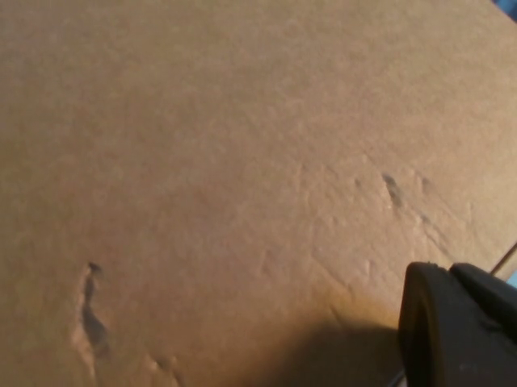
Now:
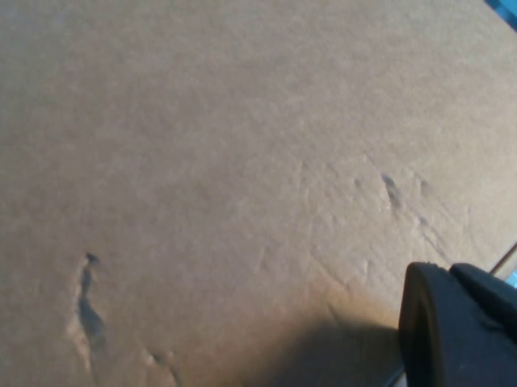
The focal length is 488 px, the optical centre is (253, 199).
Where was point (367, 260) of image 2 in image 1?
[369, 261]
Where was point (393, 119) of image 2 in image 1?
[393, 118]
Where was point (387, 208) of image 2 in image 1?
[388, 207]
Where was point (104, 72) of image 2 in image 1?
[102, 84]
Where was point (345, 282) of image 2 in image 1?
[347, 283]
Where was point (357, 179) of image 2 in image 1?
[357, 179]
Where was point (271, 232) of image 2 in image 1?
[272, 236]
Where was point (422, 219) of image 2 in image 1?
[423, 217]
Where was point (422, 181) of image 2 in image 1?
[424, 178]
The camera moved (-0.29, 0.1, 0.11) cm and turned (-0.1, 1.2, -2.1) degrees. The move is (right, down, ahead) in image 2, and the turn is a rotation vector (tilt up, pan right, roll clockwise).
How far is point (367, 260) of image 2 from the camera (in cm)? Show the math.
Same point in image 1: (369, 261)
Lens distortion: small
Without the rotation = (369, 261) rotated by (0.1, -1.2, 2.1) degrees = (356, 264)
Shift in x = 356 - 367 = -11 px
Pixels from centre = 356 - 253 = 103 px
Depth = (focal length * move right - pixels from centre * move ahead) / shift = (488 * (-0.29) - 103 * 0.11) / (-11) = (-141.52 - 11.33) / (-11) = -152.85 / (-11) = 13.9 cm
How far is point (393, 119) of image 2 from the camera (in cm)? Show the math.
Same point in image 1: (393, 118)
Lens distortion: small
Without the rotation = (393, 118) rotated by (0.1, -1.2, 2.1) degrees = (385, 123)
Shift in x = 385 - 393 = -8 px, too small to triangulate
Depth by eye ~ 17.7 cm
